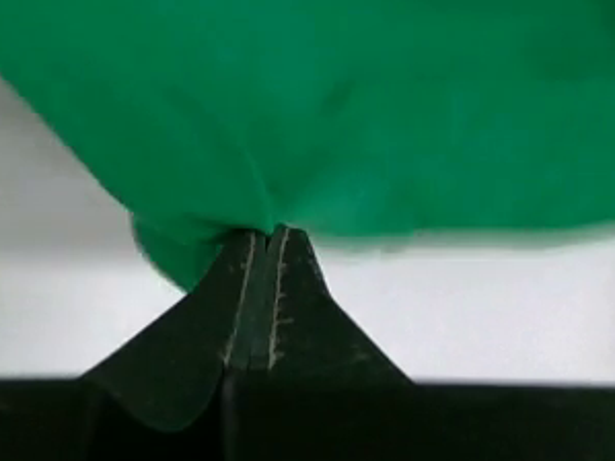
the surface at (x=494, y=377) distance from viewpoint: 539 mm
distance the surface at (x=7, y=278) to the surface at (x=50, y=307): 25 mm
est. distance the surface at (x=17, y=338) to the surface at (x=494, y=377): 309 mm
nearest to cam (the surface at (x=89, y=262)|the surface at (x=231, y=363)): The surface at (x=231, y=363)
